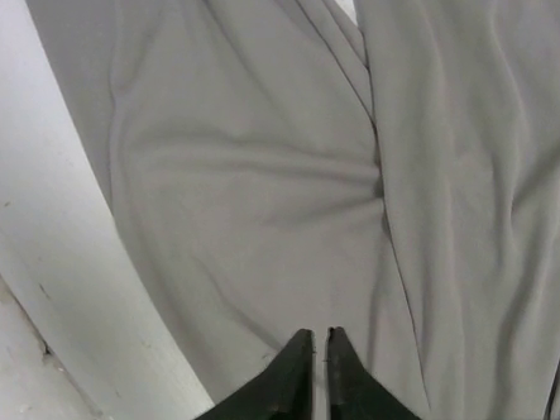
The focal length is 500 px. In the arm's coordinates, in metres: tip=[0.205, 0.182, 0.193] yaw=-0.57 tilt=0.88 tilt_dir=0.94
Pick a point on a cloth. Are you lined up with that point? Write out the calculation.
Cloth: pixel (450, 179)
Where the gripper would land, going straight down: (313, 305)
Offset right in the picture ≈ 0.088 m
Offset up in the picture ≈ 0.080 m
Picture right, in the arm's axes = (cos(yaw), sin(yaw)) = (cos(-0.57), sin(-0.57)) = (0.842, -0.540)
Picture up, in the arm's axes = (-sin(yaw), cos(yaw)) = (0.540, 0.842)
Move = offset right · picture right + offset up · picture up = 0.088 · (0.842, -0.540) + 0.080 · (0.540, 0.842) = (0.117, 0.020) m
New position = tip + move = (0.205, 0.182) + (0.117, 0.020) = (0.322, 0.202) m
Length of the move = √(0.117² + 0.020²) = 0.119 m
Lined up (within 0.02 m)? 0.119 ≥ 0.02, so no
